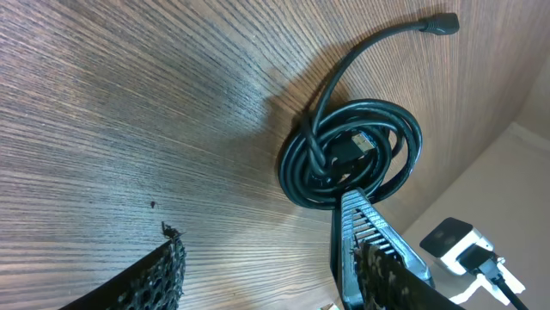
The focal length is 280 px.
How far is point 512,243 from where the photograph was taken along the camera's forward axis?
0.73m

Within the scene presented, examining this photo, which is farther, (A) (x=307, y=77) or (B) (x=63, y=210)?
(A) (x=307, y=77)

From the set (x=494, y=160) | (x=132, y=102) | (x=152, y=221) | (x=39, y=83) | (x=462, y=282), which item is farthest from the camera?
(x=494, y=160)

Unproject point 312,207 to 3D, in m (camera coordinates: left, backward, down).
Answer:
(-0.031, -0.232, 0.042)

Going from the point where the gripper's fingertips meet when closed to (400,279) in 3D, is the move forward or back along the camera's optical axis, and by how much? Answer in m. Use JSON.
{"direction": "back", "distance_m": 0.027}

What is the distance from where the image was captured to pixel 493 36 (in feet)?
1.00

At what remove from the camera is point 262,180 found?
21.2 centimetres

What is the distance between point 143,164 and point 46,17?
0.07 m

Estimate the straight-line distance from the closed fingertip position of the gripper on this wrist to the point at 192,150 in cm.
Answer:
8.2

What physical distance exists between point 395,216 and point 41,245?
2.068 feet

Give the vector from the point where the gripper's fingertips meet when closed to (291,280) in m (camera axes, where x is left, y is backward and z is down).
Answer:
(-0.027, -0.347, 0.164)

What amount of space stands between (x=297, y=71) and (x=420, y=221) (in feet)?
2.83

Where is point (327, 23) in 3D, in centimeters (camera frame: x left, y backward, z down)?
(-2.9, -15.4, -7.3)

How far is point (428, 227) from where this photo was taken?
846 mm

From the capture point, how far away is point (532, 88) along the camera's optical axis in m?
0.63

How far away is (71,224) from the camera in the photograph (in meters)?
0.14

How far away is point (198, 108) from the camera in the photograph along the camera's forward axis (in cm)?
13.9

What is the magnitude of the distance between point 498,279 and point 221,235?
0.22 meters

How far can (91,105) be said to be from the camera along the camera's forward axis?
108 mm

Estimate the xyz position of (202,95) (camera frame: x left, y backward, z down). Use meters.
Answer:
(0.035, -0.135, -0.029)

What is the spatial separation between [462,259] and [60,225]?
0.27 meters

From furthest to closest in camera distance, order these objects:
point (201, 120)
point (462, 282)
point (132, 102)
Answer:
point (462, 282)
point (201, 120)
point (132, 102)

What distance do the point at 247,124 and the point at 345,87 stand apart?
8.1 cm

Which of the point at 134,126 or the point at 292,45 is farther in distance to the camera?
the point at 292,45

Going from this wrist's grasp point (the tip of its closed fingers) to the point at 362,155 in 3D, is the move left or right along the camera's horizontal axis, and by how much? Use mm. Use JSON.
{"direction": "right", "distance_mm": 65}

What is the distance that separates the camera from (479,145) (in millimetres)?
684

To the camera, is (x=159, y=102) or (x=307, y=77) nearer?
(x=159, y=102)
